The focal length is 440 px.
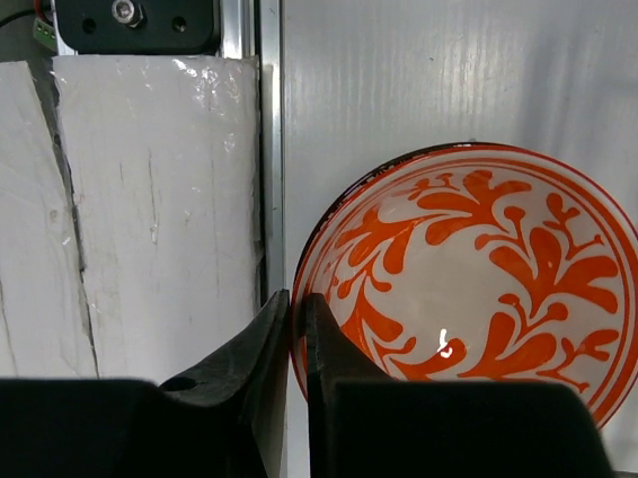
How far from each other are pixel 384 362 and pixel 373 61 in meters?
0.127

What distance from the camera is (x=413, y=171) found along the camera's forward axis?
15.0 cm

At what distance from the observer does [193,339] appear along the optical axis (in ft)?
0.748

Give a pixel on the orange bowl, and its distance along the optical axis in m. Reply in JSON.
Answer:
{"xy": [476, 284], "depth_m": 0.171}

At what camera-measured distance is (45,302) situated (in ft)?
0.776

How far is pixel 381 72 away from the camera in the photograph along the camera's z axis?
0.636 feet

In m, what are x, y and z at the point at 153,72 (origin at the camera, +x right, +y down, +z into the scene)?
(-0.073, -0.073, 0.195)

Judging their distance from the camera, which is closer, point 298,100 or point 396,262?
point 396,262

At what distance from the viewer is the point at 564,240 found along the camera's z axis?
15.5 centimetres

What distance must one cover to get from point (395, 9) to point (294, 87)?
0.174 ft

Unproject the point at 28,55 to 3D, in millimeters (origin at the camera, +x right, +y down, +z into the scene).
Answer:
(-143, -90, 216)

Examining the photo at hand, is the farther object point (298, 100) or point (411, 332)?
point (298, 100)

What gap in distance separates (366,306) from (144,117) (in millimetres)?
130

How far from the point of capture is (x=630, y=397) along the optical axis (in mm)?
216

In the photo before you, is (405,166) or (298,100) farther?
(298,100)

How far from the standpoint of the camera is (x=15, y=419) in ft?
0.103

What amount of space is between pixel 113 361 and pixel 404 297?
0.540ft

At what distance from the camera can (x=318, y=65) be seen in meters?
0.196
